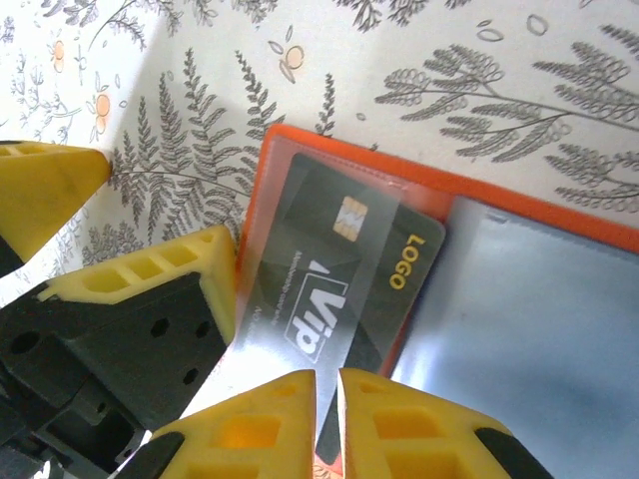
[INFO] the dark credit card at (384, 265) camera distance: 0.115 m
